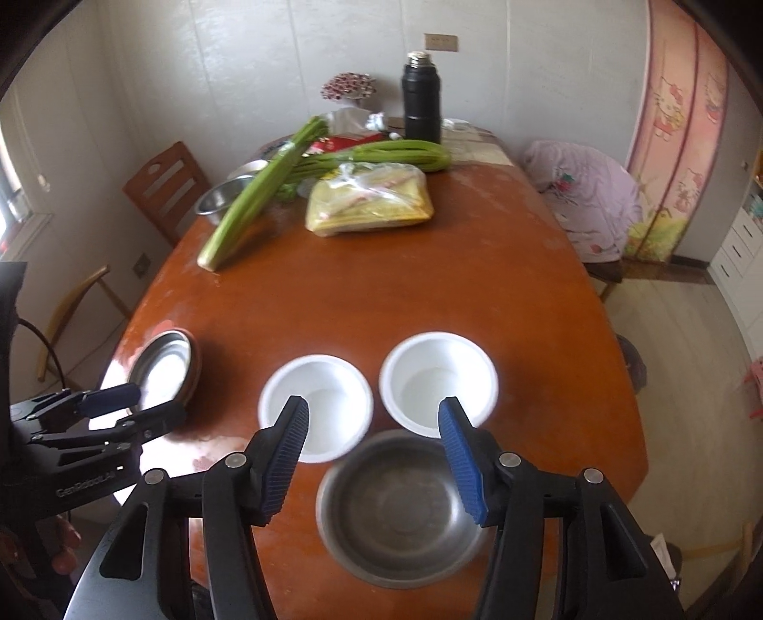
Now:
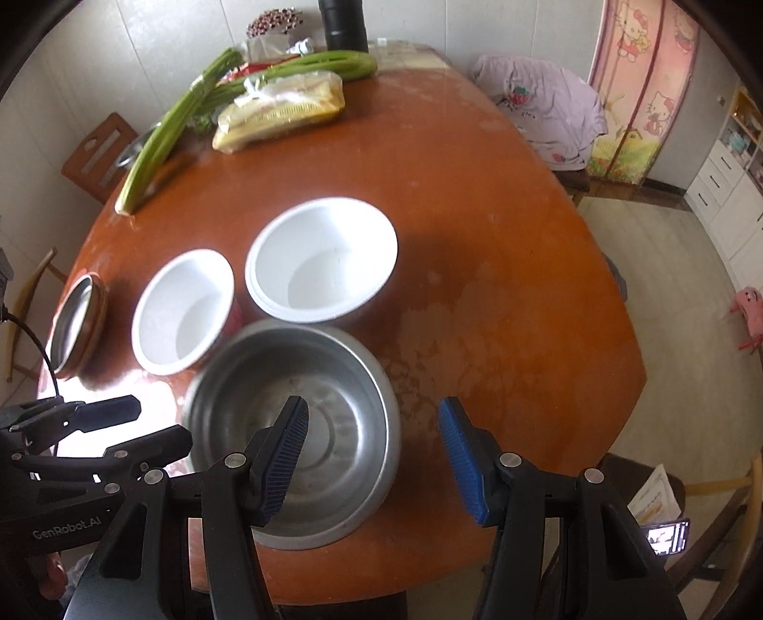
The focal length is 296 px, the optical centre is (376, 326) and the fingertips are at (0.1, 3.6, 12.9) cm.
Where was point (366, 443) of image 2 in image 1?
[459, 516]
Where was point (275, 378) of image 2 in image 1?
[390, 468]
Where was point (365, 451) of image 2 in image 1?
[455, 521]
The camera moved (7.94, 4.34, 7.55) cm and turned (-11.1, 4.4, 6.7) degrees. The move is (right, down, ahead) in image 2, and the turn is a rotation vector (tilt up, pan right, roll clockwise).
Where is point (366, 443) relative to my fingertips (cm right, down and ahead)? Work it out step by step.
Same point in image 1: (459, 516)
Lens distortion: too large to triangulate
Depth ≈ 18.1 cm
Right of the camera ≈ -0.6 cm
Down from the camera ≈ 7.6 cm
From the fingertips = (right, down, depth) - fingertips = (-0.6, 7.6, 18.1) - (0.1, 3.6, 12.9) = (-0.7, 4.0, 5.2) cm
Between the fingers? no
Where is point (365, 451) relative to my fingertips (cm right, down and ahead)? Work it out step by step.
Same point in image 1: (455, 521)
Lens distortion: too large to triangulate
Depth ≈ 18.0 cm
Right of the camera ≈ -0.7 cm
Down from the camera ≈ 8.2 cm
From the fingertips = (right, down, depth) - fingertips = (-0.7, 8.2, 18.0) - (0.1, 3.6, 12.9) = (-0.8, 4.6, 5.1) cm
Between the fingers? no
